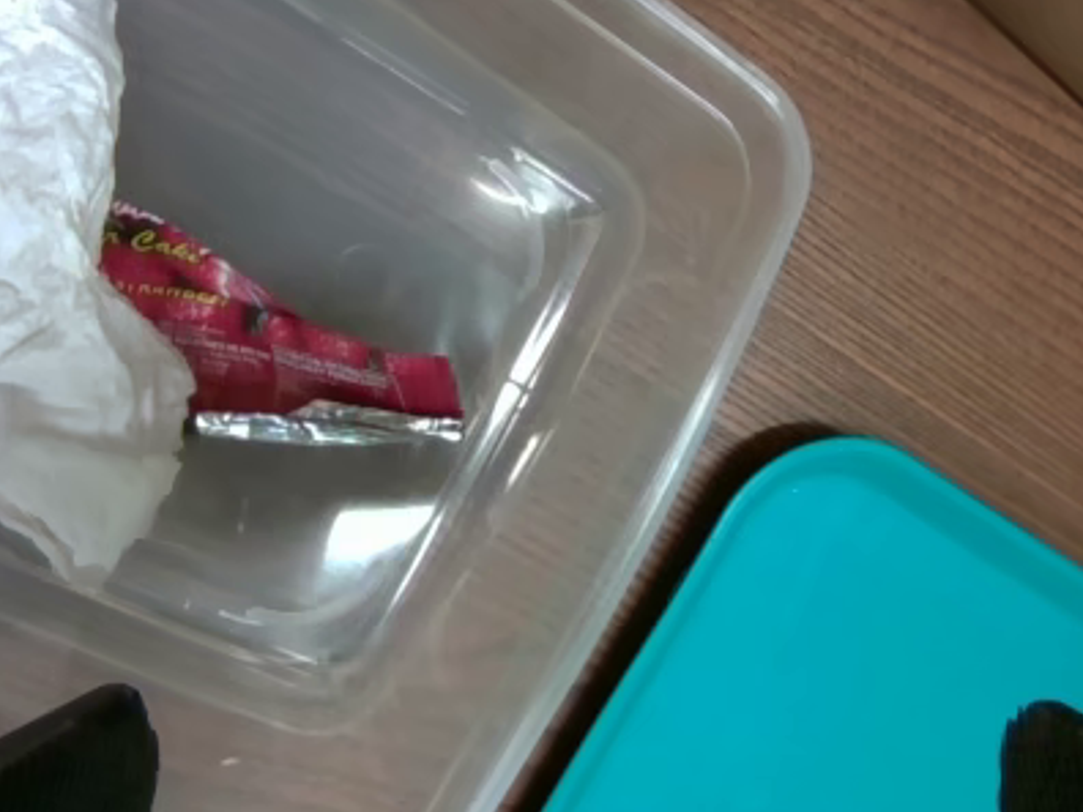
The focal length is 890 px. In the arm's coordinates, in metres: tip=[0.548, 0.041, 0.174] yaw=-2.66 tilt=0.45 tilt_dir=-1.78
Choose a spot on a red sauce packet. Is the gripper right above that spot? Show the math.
Red sauce packet: pixel (296, 386)
Spot straight below the gripper: (403, 470)
Error right in the image ≈ -0.029 m
Error up in the image ≈ 0.027 m
Image right, in the arm's axes = (cos(yaw), sin(yaw)) = (cos(-2.66), sin(-2.66)) = (-0.886, -0.463)
Image up, in the arm's axes = (-sin(yaw), cos(yaw)) = (0.463, -0.886)
Move = error right × image right + error up × image up = -0.029 × (-0.886, -0.463) + 0.027 × (0.463, -0.886) = (0.038, -0.010) m
New position = tip + move = (0.548, 0.041) + (0.038, -0.010) = (0.586, 0.031) m
Length of the move = √(0.038² + (-0.010)²) = 0.039 m
Lined up (within 0.02 m)? 0.039 ≥ 0.02, so no
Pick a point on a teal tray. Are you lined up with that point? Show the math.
Teal tray: pixel (783, 777)
Spot straight below the gripper: (403, 470)
Error right in the image ≈ 0.130 m
Error up in the image ≈ -0.116 m
Image right, in the arm's axes = (cos(yaw), sin(yaw)) = (cos(-2.66), sin(-2.66)) = (-0.886, -0.463)
Image up, in the arm's axes = (-sin(yaw), cos(yaw)) = (0.463, -0.886)
Move = error right × image right + error up × image up = 0.130 × (-0.886, -0.463) + (-0.116) × (0.463, -0.886) = (-0.169, 0.043) m
New position = tip + move = (0.548, 0.041) + (-0.169, 0.043) = (0.379, 0.084) m
Length of the move = √((-0.169)² + 0.043²) = 0.174 m
Lined up (within 0.02 m)? 0.174 ≥ 0.02, so no
